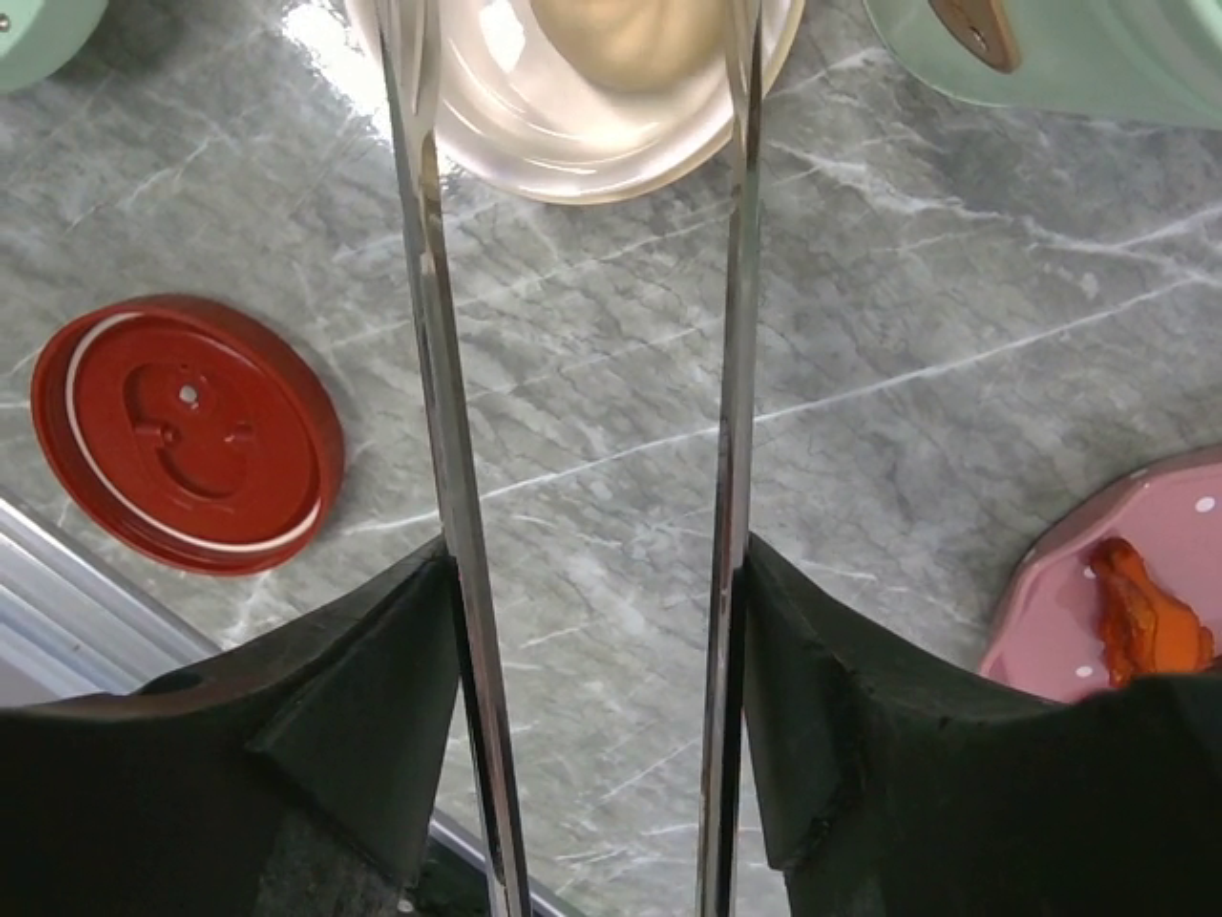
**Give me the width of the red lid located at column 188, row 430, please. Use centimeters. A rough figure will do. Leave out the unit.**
12

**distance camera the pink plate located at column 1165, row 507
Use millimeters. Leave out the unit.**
268

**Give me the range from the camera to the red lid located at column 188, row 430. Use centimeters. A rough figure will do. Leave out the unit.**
30

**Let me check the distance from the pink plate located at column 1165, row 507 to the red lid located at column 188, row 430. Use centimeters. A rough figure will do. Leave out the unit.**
37

